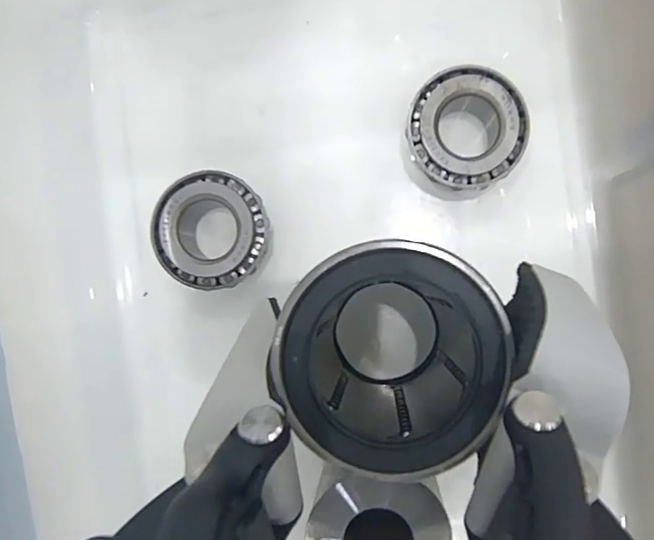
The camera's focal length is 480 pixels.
Compared with the surface at <420, 237>, is the surface at <255, 450> closer to the camera?
A: No B: Yes
B
How far back from the lens is the surface at <54, 46>?
A: 38.8 cm B: 56.6 cm C: 18.1 cm D: 26.5 cm
C
What depth would a depth sensor at the camera report for the surface at <159, 361>?
A: 11.4 cm B: 17.5 cm
B
Compute the depth of the surface at <384, 100> in camera coordinates.
A: 16.7 cm B: 9.6 cm C: 28.8 cm D: 5.6 cm
A
